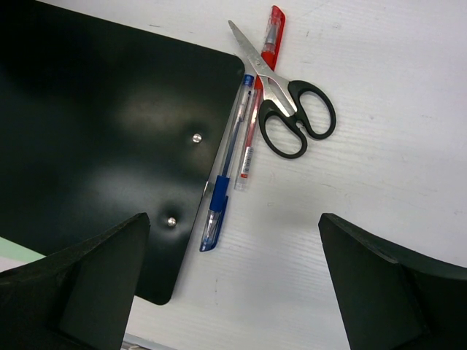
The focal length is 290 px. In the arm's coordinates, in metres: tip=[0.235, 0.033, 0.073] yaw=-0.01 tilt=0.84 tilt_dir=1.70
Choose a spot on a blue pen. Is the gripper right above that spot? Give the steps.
Blue pen: at (220, 200)
Spot straight below the gripper: (250, 204)
Gap right in the image ≈ -0.024 m
Gap up in the image ≈ 0.004 m
Image right, in the arm's axes = (cos(yaw), sin(yaw)) = (cos(-0.01), sin(-0.01)) = (1.000, -0.010)
Image up, in the arm's axes = (-sin(yaw), cos(yaw)) = (0.010, 1.000)
Move = gap right · image right + gap up · image up = -0.024 · (1.000, -0.010) + 0.004 · (0.010, 1.000) = (-0.024, 0.004) m
New position = tip + move = (0.235, 0.033) + (-0.024, 0.004) = (0.211, 0.037) m
Distance to move = √((-0.024)² + 0.004²) = 0.024 m
Lined up (within 0.02 m)? 0.024 ≥ 0.02, so no
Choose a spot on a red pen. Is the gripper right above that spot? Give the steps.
Red pen: at (276, 22)
Spot straight below the gripper: (250, 204)
Gap right in the image ≈ 0.023 m
Gap up in the image ≈ 0.143 m
Image right, in the arm's axes = (cos(yaw), sin(yaw)) = (cos(-0.01), sin(-0.01)) = (1.000, -0.010)
Image up, in the arm's axes = (-sin(yaw), cos(yaw)) = (0.010, 1.000)
Move = gap right · image right + gap up · image up = 0.023 · (1.000, -0.010) + 0.143 · (0.010, 1.000) = (0.024, 0.143) m
New position = tip + move = (0.235, 0.033) + (0.024, 0.143) = (0.259, 0.176) m
Distance to move = √(0.024² + 0.143²) = 0.145 m
Lined up (within 0.02 m)? 0.145 ≥ 0.02, so no
